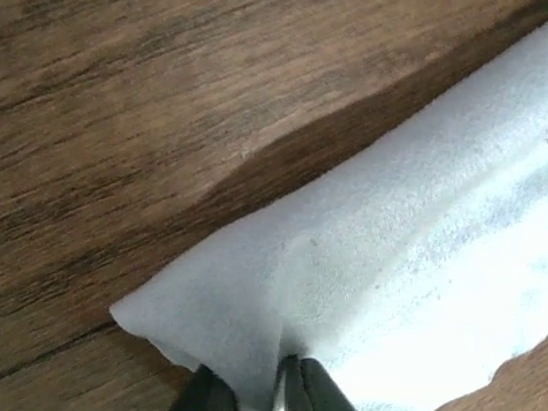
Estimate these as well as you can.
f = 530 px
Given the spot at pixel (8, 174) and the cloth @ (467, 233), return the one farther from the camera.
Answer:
the cloth @ (467, 233)
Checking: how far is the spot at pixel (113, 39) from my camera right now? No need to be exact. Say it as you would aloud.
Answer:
seven centimetres
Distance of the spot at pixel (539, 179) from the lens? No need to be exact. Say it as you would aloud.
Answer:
ten centimetres
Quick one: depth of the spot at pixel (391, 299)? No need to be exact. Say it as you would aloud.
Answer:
ten centimetres
